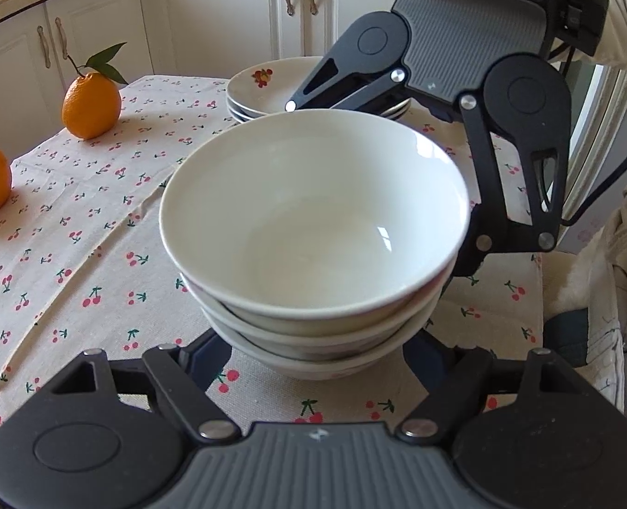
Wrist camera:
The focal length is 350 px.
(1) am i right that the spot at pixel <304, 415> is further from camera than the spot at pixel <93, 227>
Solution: nope
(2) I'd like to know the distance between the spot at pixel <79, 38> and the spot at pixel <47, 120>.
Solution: roughly 11 inches
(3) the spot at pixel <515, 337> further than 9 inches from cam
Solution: nope
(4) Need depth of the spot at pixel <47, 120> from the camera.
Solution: roughly 30 inches
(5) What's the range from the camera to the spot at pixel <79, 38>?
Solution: roughly 29 inches
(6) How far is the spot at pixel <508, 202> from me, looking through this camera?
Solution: roughly 10 inches
